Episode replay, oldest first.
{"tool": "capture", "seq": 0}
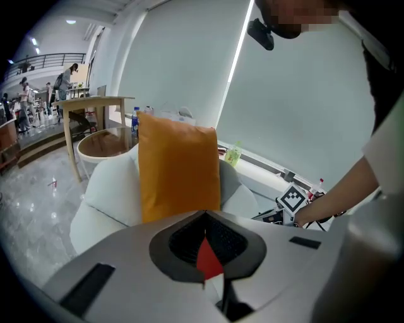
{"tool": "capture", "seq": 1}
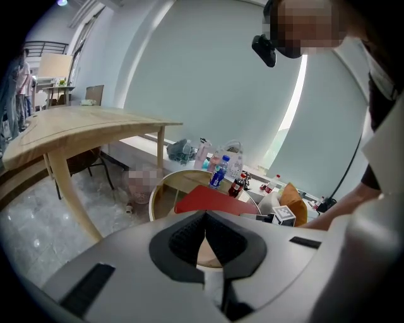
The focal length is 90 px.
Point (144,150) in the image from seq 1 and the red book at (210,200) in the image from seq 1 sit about 0.82 metres from each other.
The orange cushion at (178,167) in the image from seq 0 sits 0.33 metres from the camera.
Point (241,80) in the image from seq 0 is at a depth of 0.59 metres.
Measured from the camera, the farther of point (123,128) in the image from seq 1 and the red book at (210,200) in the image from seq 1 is the red book at (210,200) in the image from seq 1.
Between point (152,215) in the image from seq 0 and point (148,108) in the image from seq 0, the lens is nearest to point (152,215) in the image from seq 0.
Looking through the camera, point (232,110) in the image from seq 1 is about 0.78 metres away.
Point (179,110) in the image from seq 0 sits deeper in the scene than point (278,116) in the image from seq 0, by 0.31 metres.
